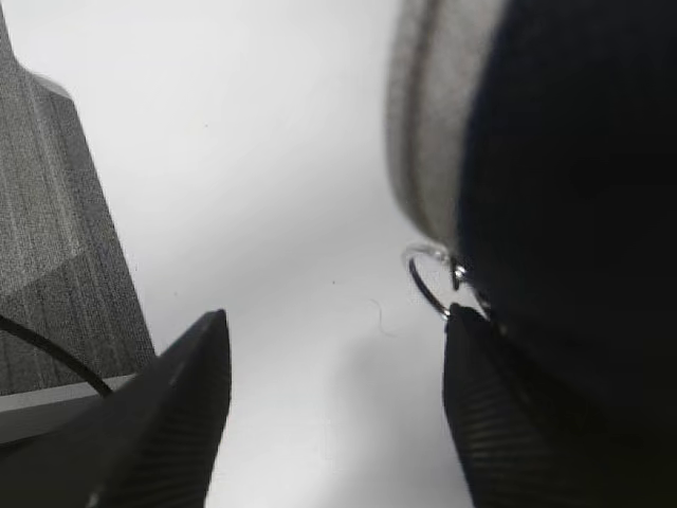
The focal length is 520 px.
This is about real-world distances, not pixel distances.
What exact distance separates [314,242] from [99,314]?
1012 millimetres

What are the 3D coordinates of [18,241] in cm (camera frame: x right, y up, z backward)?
(-74.6, -1.7, -121.2)

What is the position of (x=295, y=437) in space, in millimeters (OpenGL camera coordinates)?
(-16, -73, -187)

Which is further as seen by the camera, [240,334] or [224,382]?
[240,334]

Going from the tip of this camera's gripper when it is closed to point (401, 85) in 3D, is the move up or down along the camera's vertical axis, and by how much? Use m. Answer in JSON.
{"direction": "up", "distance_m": 0.092}

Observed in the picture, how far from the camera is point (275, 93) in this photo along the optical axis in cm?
24.7

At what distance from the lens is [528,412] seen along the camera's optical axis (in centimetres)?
7.7

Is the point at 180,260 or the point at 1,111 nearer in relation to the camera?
the point at 180,260

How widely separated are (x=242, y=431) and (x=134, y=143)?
5.75 inches

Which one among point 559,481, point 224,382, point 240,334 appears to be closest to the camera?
point 559,481

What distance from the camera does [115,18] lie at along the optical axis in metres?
0.294

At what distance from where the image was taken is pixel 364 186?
0.707 ft

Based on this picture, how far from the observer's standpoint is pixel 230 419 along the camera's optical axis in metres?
0.189

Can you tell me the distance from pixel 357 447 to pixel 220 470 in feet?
0.161

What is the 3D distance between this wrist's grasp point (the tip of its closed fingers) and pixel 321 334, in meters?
0.077

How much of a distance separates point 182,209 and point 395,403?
0.123 meters

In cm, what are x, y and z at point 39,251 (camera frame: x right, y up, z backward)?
(-68.2, -3.8, -118.5)

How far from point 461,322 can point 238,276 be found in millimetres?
123

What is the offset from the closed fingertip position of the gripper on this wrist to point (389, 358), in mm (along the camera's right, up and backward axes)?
(19, -20, -70)

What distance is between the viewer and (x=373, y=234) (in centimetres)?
20.7

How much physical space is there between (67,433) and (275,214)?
15.1cm

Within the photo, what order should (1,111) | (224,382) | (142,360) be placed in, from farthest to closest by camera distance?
(1,111) → (142,360) → (224,382)

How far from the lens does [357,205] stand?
213 millimetres

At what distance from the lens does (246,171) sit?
0.756ft

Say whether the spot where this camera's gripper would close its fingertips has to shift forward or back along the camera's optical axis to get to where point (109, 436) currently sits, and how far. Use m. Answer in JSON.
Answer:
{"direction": "back", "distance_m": 0.050}

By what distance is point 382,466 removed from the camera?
7.01 inches

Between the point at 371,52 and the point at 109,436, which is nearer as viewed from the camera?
the point at 109,436
